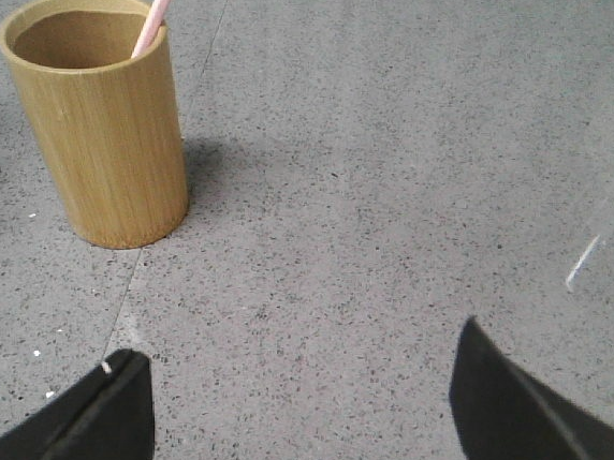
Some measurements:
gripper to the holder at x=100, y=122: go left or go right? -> left
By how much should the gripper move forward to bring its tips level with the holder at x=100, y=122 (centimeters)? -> 18 centimetres
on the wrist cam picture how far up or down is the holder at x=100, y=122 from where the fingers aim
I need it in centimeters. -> up by 3 centimetres
